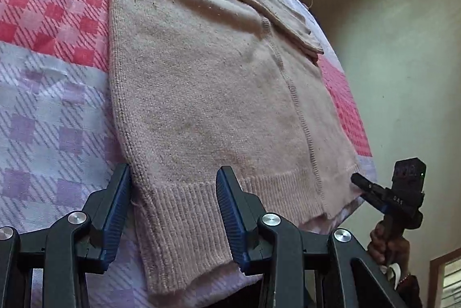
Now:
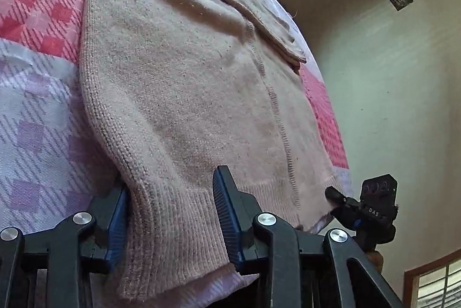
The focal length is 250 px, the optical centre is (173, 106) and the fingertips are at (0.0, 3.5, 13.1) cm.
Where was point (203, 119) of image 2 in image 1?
[227, 115]
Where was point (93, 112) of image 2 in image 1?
[120, 116]
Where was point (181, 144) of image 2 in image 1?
[208, 139]
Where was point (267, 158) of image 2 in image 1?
[289, 149]
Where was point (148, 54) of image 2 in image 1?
[172, 58]
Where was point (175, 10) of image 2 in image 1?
[194, 14]
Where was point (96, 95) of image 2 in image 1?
[124, 101]
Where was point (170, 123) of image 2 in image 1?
[197, 121]
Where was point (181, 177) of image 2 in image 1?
[209, 170]
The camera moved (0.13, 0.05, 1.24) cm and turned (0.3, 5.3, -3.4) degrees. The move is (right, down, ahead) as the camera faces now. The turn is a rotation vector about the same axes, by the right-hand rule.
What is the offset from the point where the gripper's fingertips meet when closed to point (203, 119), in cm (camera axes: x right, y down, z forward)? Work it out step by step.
Match in image 1: (227, 115)
Lens distortion: small
With the camera's turn undone = (227, 115) rotated by (-0.3, -5.3, 3.4) degrees = (203, 119)
Shift in x = 203 - 203 = 0 px, too small to triangulate
Depth ≈ 18.5 cm
Right of the camera = (x - centre x) * depth / focal length = (203 - 173) * 18.5 / 250 = 2.2 cm
Down from the camera = (y - centre y) * depth / focal length = (119 - 106) * 18.5 / 250 = 1.0 cm
From the fingertips = (right, down, depth) - fingertips = (2.2, 1.0, 18.5) - (0.0, 3.5, 13.1) = (2.2, -2.5, 5.4) cm
Between the fingers? no
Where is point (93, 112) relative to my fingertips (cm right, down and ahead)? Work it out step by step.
Match in image 1: (120, 116)
Lens distortion: small
With the camera's turn undone = (120, 116) rotated by (-0.3, -5.3, 3.4) degrees = (95, 114)
Shift in x = 95 - 93 = 2 px, too small to triangulate
Depth ≈ 11.1 cm
Right of the camera = (x - centre x) * depth / focal length = (93 - 173) * 11.1 / 250 = -3.6 cm
Down from the camera = (y - centre y) * depth / focal length = (112 - 106) * 11.1 / 250 = 0.3 cm
From the fingertips = (right, down, depth) - fingertips = (-3.6, 0.3, 11.1) - (0.0, 3.5, 13.1) = (-3.6, -3.2, -2.0) cm
Between the fingers? no
